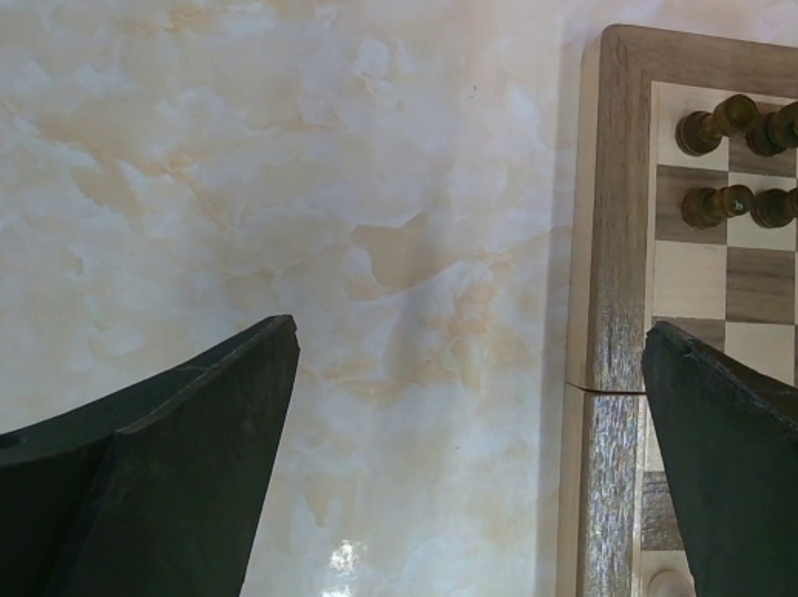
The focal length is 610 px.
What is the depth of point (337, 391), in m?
0.236
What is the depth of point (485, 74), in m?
0.252
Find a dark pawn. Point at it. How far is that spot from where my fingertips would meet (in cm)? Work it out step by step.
Where the fingertips would meet: pixel (465, 337), depth ≈ 14.9 cm
Dark pawn: pixel (706, 205), depth ≈ 22.4 cm
Ahead = object depth - fingertip depth = 22.4 - 14.9 = 7.5 cm
Right of the fingertips ≈ 9.0 cm
Down from the fingertips ≈ -3.9 cm
Straight-line distance = sqrt(ahead^2 + right^2 + down^2) = sqrt(7.5^2 + 9.0^2 + (-3.9)^2) = 12.3 cm
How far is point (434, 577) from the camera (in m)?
0.238
